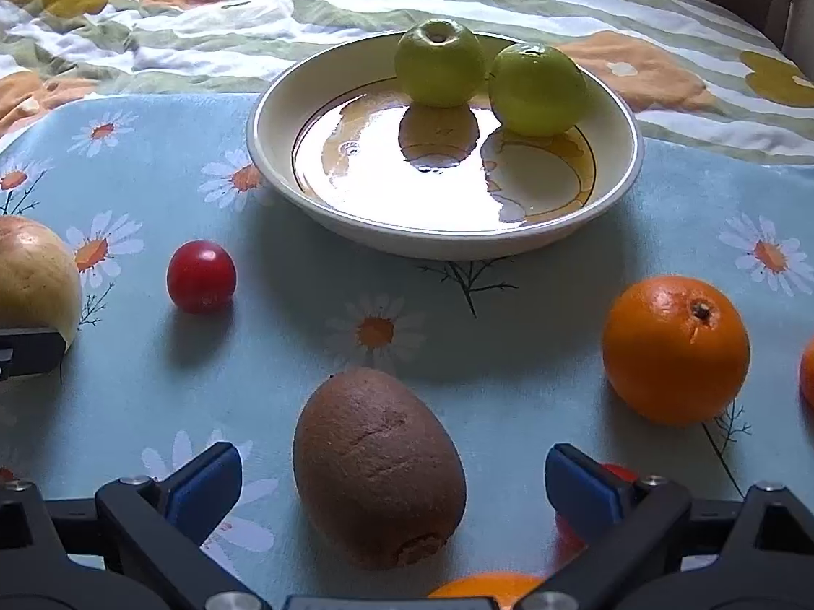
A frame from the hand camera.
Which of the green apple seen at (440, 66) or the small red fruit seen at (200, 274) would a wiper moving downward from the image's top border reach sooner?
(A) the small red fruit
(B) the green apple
B
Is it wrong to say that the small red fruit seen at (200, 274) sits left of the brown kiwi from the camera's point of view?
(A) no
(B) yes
A
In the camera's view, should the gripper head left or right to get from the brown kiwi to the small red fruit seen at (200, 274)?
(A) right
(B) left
B
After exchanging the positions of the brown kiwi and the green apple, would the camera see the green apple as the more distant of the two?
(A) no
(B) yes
A
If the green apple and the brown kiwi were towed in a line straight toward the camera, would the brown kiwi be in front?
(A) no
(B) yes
B
